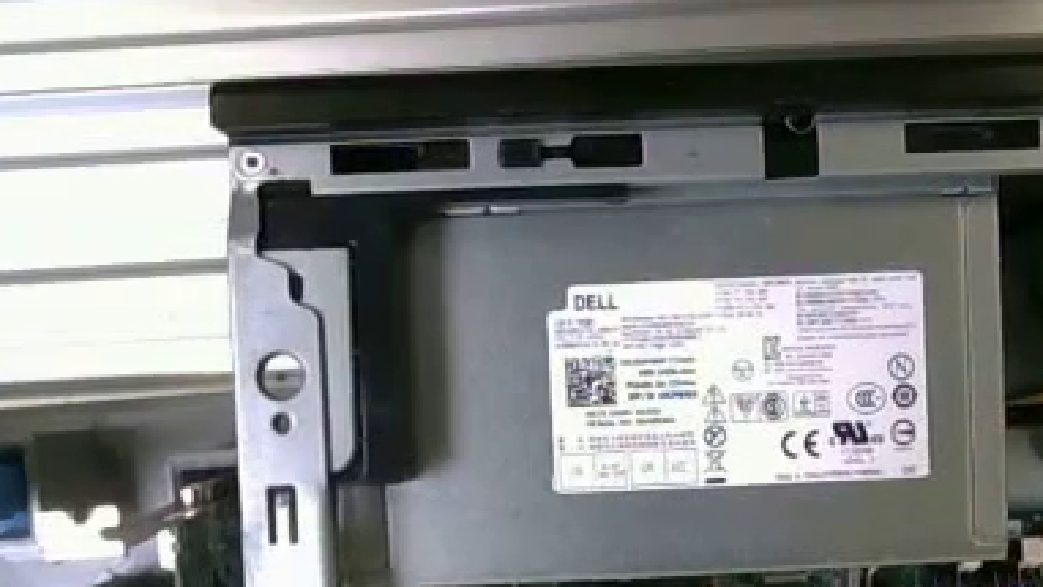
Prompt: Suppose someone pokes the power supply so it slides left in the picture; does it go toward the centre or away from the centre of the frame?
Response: toward the centre

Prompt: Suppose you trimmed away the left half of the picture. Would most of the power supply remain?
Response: yes

